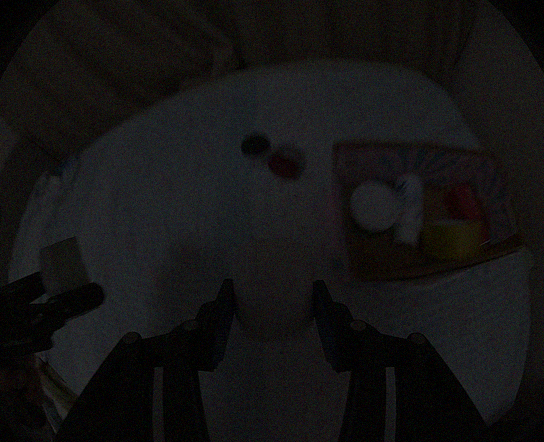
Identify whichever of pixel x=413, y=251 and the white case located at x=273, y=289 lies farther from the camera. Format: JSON {"answer": "pixel x=413, y=251"}
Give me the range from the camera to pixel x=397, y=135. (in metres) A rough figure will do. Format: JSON {"answer_m": 0.32}
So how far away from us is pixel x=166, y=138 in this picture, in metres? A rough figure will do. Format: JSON {"answer_m": 0.45}
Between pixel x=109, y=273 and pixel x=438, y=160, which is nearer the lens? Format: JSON {"answer": "pixel x=438, y=160"}
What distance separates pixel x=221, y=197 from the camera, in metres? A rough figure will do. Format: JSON {"answer_m": 0.36}
